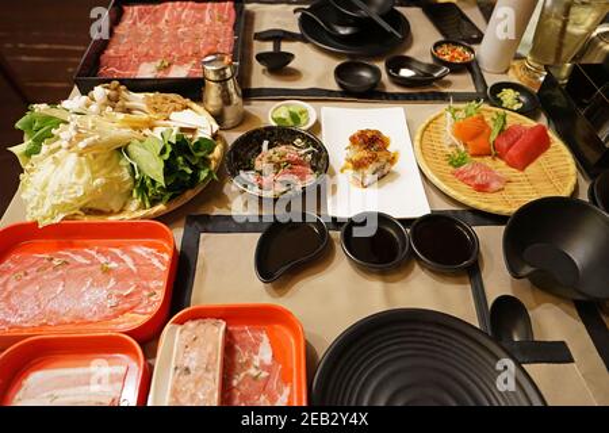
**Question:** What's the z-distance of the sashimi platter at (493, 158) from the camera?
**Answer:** 0.690 meters

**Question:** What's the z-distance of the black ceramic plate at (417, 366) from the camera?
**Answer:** 0.458 meters

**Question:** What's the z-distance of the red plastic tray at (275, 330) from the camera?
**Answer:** 0.498 meters

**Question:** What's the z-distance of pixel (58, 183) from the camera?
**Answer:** 0.556 meters

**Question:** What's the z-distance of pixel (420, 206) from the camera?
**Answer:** 0.621 meters

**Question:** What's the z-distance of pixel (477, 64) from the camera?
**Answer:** 0.845 meters

